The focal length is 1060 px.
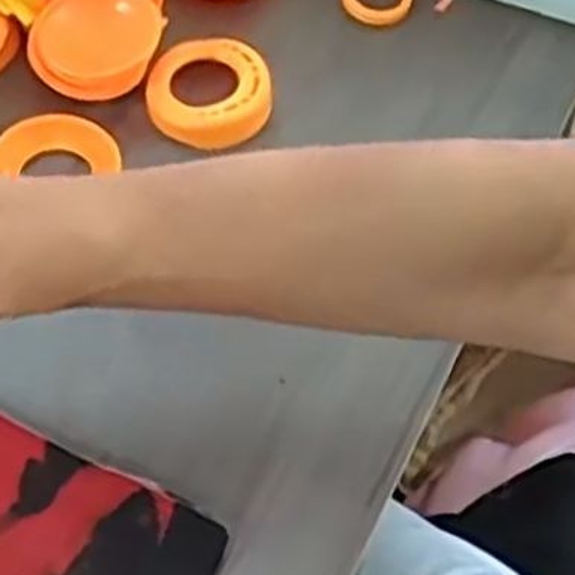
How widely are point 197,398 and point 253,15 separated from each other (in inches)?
8.31

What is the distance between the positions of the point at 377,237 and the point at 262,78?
19.0 centimetres

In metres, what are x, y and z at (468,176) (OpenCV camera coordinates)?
(0.055, -0.033, 0.333)

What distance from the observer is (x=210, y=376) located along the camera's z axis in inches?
17.05

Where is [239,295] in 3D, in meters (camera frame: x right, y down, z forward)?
(-0.016, 0.003, 0.353)

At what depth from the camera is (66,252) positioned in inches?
13.59

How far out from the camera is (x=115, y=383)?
0.428 meters

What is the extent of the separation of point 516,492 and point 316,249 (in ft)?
1.316

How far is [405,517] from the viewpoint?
2.063 ft

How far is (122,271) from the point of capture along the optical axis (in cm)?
34.6

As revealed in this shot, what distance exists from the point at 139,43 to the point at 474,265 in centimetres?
22.6

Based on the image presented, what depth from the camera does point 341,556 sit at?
1.307 ft

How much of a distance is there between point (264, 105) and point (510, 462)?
13.96 inches

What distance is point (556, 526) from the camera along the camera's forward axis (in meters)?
0.638

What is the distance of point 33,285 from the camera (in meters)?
0.348

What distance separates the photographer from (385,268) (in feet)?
1.123

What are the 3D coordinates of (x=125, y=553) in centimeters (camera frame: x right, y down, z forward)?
(-6.0, 9.8, 38.5)

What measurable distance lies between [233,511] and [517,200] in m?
0.159
